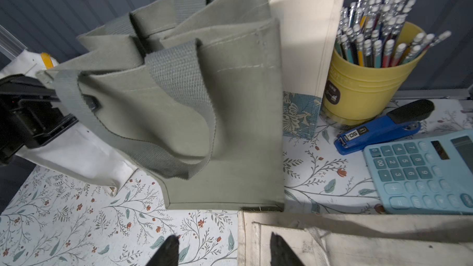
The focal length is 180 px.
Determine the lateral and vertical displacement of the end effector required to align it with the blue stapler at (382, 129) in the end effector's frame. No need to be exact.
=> 28cm right, 3cm down.
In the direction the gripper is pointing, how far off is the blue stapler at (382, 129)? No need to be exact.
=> 24cm.
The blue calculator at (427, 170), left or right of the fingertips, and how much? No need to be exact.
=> 33cm right.
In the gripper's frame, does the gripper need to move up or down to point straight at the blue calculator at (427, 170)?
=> Down.
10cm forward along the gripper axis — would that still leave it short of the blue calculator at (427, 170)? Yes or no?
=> Yes.
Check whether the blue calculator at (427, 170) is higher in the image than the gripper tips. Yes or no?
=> Yes.
